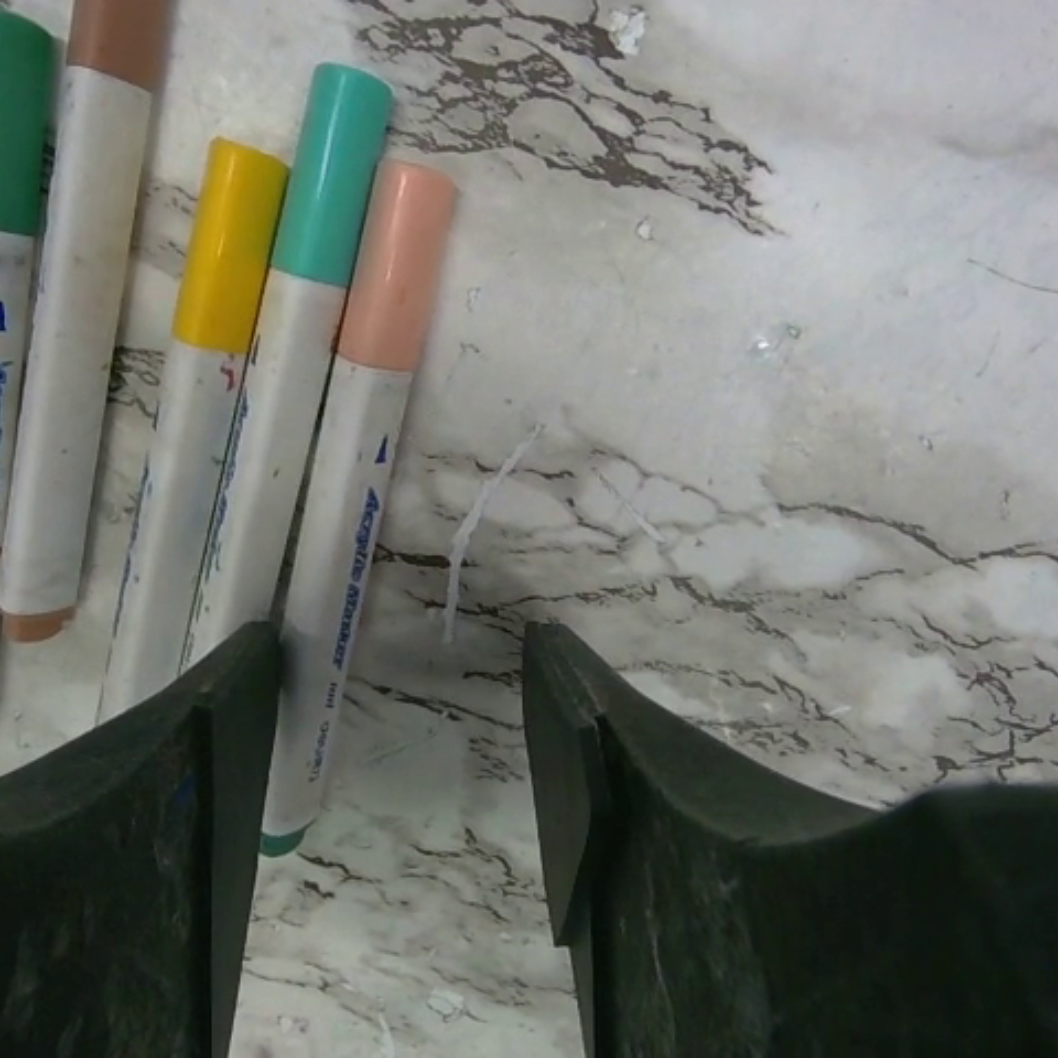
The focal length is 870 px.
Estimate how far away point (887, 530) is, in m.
0.15
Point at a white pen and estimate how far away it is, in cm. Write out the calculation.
Location: (351, 104)
Opposite edges: (249, 359), (324, 377)
Size in the image = √((324 - 249)² + (377 - 359)²) = 77 px
Physical size ≈ 1.2 cm
Distance = focal length × physical size / size in the image = 870 × 1.2 / 77 = 13.6 cm
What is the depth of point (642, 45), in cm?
13.0
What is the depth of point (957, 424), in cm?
14.6
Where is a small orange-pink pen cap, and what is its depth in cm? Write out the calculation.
Location: (415, 197)
Opposite edges: (376, 366), (421, 166)
Size in the image = √((421 - 376)² + (366 - 166)²) = 205 px
Physical size ≈ 3.0 cm
Distance = focal length × physical size / size in the image = 870 × 3.0 / 205 = 12.7 cm
